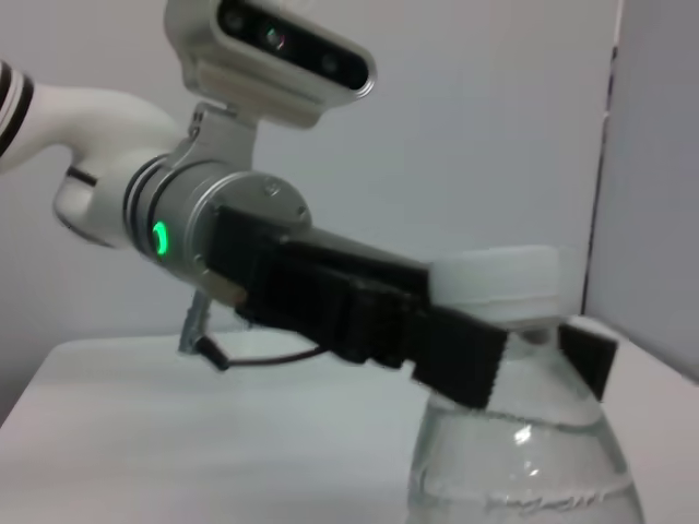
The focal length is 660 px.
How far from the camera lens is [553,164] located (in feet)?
2.45

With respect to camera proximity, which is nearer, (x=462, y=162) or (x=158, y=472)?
(x=158, y=472)

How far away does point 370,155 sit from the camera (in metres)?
0.70

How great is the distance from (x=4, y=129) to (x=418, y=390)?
0.40 meters

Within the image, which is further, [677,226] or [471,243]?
[471,243]

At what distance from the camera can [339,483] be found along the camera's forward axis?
456mm

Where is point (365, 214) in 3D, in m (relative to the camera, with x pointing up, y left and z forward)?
(0.053, -0.009, 0.718)

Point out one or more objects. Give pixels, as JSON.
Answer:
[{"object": "bottle", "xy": [525, 481]}]

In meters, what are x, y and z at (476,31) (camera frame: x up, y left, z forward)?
(0.240, -0.124, 0.687)

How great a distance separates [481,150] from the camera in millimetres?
725

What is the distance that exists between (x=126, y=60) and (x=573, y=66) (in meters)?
0.46

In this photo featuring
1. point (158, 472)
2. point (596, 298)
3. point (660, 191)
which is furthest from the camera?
point (596, 298)

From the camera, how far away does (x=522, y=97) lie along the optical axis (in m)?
0.72

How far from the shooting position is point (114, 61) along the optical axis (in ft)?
2.08

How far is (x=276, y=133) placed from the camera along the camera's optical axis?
672 mm

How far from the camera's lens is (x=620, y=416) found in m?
0.56

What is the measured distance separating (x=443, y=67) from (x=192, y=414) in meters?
0.42

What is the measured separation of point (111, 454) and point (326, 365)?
0.22m
